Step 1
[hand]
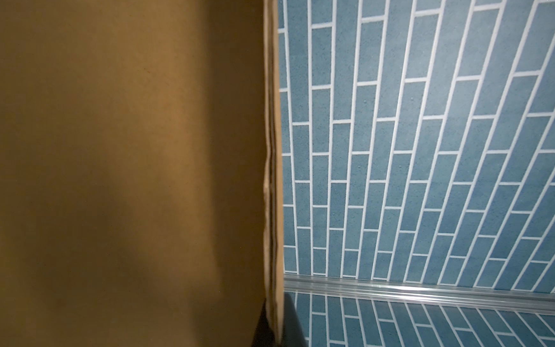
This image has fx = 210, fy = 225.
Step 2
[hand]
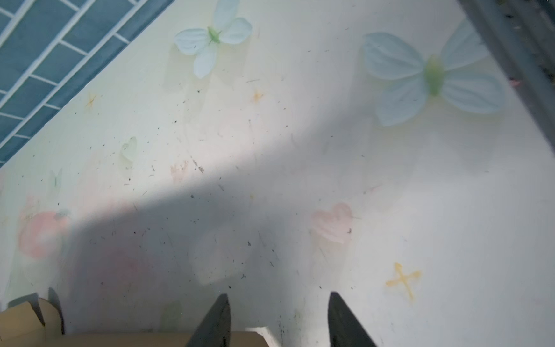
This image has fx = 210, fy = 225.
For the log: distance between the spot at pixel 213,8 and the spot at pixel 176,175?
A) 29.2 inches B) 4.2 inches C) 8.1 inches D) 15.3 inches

C

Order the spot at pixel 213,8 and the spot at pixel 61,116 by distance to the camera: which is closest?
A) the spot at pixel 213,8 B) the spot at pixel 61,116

A

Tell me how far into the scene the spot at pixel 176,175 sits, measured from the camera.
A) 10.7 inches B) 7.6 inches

A

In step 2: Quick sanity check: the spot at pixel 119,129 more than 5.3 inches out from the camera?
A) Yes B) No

A

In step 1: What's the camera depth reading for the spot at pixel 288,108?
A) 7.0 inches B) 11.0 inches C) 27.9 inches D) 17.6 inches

D

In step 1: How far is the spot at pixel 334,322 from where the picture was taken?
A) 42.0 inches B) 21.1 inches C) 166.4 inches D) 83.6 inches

B

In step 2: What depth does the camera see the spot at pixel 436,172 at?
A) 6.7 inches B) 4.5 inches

A

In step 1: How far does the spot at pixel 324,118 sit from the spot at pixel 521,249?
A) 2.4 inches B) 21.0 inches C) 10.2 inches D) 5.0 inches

B

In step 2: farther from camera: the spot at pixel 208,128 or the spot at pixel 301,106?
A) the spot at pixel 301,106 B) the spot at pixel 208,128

B

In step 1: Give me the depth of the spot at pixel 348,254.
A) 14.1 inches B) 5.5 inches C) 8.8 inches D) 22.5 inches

D

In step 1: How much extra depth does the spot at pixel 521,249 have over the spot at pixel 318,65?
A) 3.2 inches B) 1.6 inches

A

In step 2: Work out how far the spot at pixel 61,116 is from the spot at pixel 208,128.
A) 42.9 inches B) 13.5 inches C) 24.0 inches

B

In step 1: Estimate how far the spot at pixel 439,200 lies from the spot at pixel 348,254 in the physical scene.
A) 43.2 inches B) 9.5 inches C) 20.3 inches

B

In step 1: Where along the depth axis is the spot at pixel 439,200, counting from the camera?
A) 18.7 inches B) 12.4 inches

A

